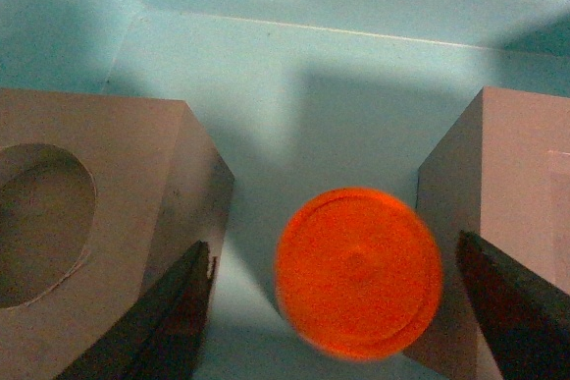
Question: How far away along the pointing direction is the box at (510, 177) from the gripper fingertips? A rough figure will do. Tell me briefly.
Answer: 21 mm or so.

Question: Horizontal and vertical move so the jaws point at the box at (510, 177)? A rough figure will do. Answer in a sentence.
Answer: It needs 59 mm to the right and 7 mm up.

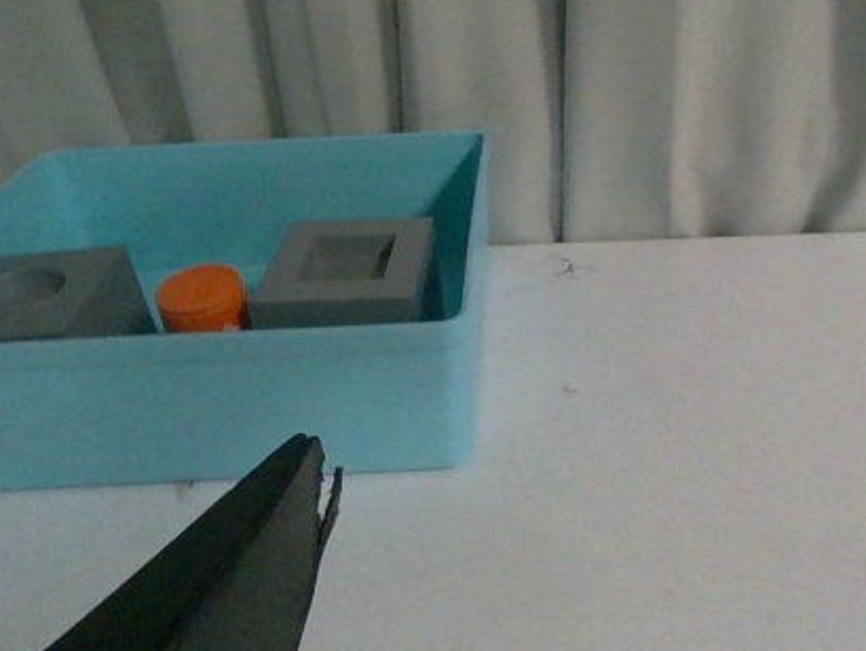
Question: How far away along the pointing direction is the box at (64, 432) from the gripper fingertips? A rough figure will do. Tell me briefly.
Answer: 241 mm or so.

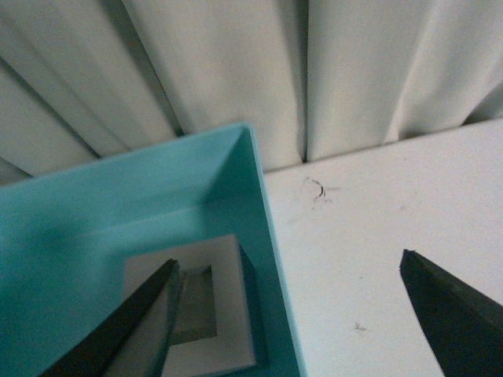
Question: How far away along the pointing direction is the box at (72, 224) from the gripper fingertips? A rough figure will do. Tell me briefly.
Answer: 206 mm or so.

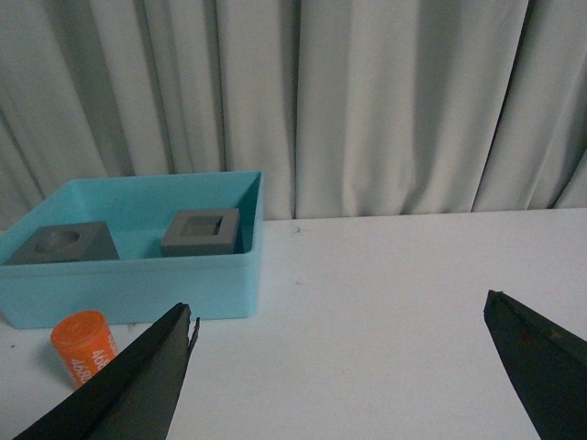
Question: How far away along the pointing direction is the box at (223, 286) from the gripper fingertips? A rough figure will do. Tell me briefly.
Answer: 247 mm or so.

